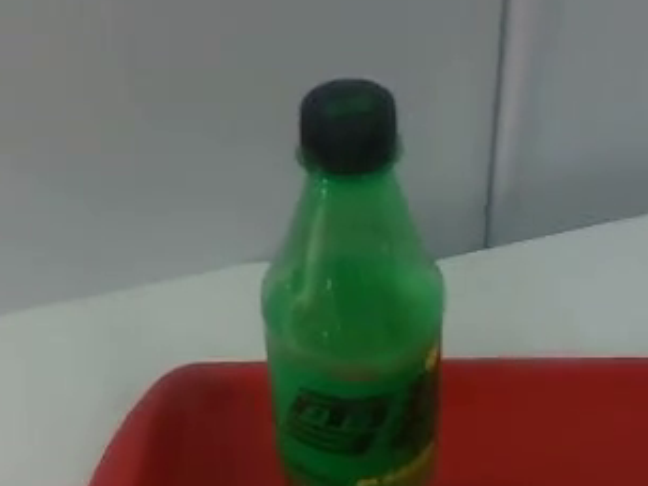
<question>Scanning upward from the bottom edge of the image, which of the bottle near <349, 285> or the cap near <349, 138> do you hit last?</question>
<answer>the cap</answer>
<question>With y pointing up, when moving the mouse from the bottle near <349, 285> to the cap near <349, 138>, is the vertical offset negative or positive?</question>
<answer>positive</answer>
